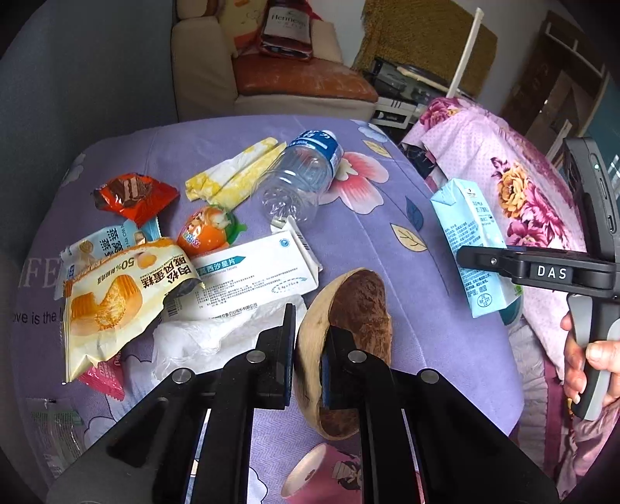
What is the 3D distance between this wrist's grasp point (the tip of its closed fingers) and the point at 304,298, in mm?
76

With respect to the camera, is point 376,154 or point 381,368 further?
point 376,154

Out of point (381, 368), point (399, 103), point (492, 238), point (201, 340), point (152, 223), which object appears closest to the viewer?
point (381, 368)

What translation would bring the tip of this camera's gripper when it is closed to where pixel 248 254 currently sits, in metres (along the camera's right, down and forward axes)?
(-0.045, -0.032, 0.068)

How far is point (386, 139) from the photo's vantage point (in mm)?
399

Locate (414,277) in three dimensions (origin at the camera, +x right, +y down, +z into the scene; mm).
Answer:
(122, 28, 241)

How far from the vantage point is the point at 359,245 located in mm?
251

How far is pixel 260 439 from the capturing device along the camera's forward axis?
0.14 m

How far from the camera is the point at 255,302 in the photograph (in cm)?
17.9

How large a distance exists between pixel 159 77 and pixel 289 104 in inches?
20.46

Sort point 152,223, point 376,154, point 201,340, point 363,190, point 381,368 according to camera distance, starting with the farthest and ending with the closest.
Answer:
point 376,154 → point 363,190 → point 152,223 → point 201,340 → point 381,368

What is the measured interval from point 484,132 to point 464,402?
73.3 centimetres

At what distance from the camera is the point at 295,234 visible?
21.2cm

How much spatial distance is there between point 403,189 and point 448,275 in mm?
143

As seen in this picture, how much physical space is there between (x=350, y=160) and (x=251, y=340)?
0.29m

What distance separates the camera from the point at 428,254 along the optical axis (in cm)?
26.3

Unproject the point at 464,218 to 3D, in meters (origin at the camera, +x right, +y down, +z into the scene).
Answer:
(0.138, -0.028, 0.168)

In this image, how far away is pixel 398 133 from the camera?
53.93 inches

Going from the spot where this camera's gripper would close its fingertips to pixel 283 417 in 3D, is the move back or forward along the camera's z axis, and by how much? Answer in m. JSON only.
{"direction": "forward", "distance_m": 0.020}

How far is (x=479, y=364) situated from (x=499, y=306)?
0.369ft

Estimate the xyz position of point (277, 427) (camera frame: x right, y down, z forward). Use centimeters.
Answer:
(-1.9, 13.4, 14.5)

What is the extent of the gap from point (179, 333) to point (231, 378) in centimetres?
9.0

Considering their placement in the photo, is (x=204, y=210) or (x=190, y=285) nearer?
(x=190, y=285)

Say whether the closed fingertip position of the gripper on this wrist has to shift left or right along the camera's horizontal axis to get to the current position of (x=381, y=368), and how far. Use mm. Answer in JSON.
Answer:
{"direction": "right", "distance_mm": 25}

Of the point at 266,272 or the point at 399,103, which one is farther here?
the point at 399,103

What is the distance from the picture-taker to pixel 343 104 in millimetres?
883

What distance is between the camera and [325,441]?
14.4 centimetres
